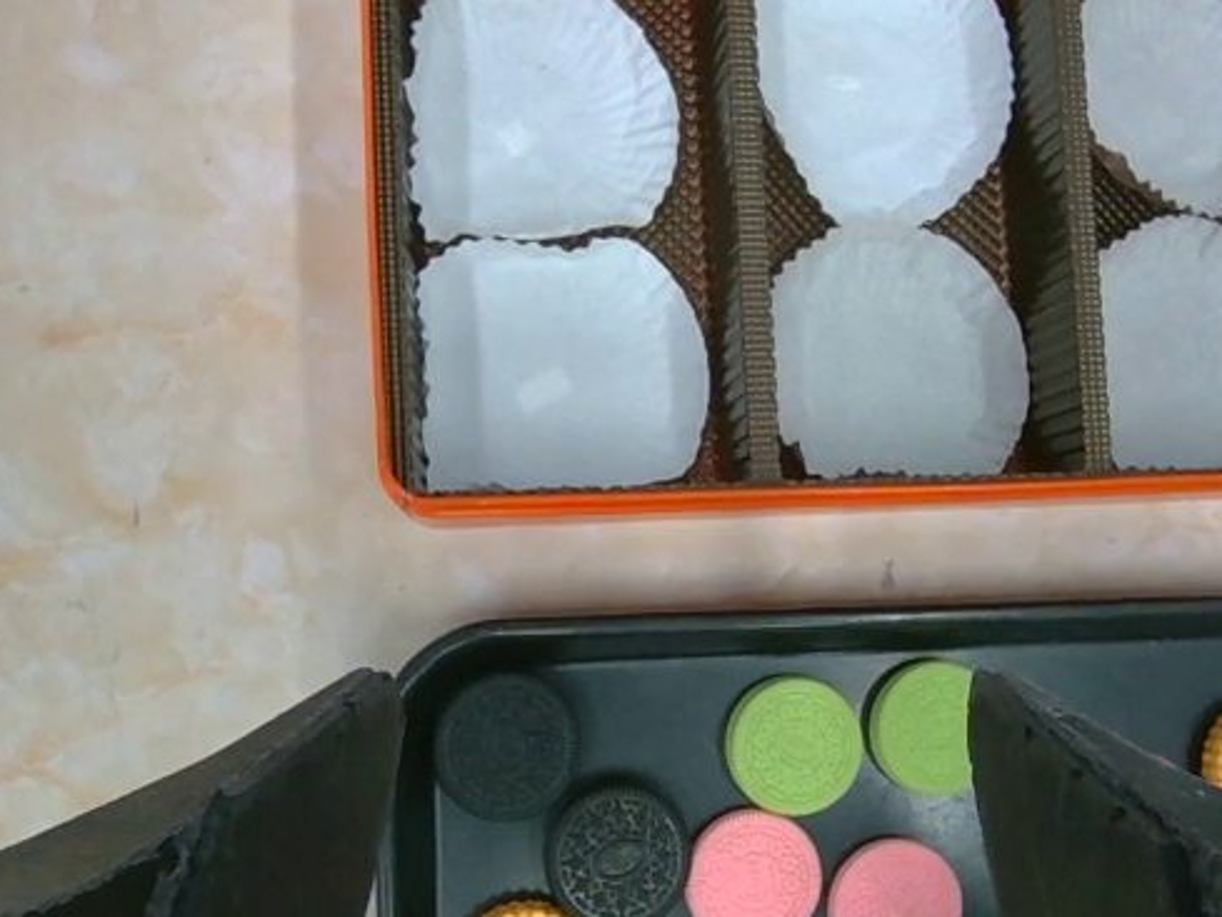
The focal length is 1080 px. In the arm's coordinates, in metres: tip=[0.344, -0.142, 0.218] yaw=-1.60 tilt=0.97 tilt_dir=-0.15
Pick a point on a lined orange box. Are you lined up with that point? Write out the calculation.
Lined orange box: at (903, 490)
Going straight down, the gripper lands at: (577, 676)
Error right in the image: about 0.088 m
Error up in the image: about 0.053 m
Image right, in the arm's axes = (cos(yaw), sin(yaw)) = (cos(-1.60), sin(-1.60)) = (-0.029, -1.000)
Image up, in the arm's axes = (-sin(yaw), cos(yaw)) = (1.000, -0.029)
Move = error right * image right + error up * image up = 0.088 * (-0.029, -1.000) + 0.053 * (1.000, -0.029) = (0.050, -0.090) m
Goal = tip + move = (0.344, -0.142) + (0.050, -0.090) = (0.394, -0.232) m
Distance to move = sqrt(0.050^2 + (-0.090)^2) = 0.103 m
Lined up (within 0.02 m)? 0.103 >= 0.02, so no
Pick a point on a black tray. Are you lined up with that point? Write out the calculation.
Black tray: at (653, 683)
Going straight down, the gripper lands at: (577, 676)
Error right in the image: about 0.024 m
Error up in the image: about -0.002 m
Image right, in the arm's axes = (cos(yaw), sin(yaw)) = (cos(-1.60), sin(-1.60)) = (-0.029, -1.000)
Image up, in the arm's axes = (-sin(yaw), cos(yaw)) = (1.000, -0.029)
Move = error right * image right + error up * image up = 0.024 * (-0.029, -1.000) + (-0.002) * (1.000, -0.029) = (-0.003, -0.024) m
Goal = tip + move = (0.344, -0.142) + (-0.003, -0.024) = (0.341, -0.166) m
Distance to move = sqrt((-0.003)^2 + (-0.024)^2) = 0.024 m
Lined up (within 0.02 m)? 0.024 >= 0.02, so no
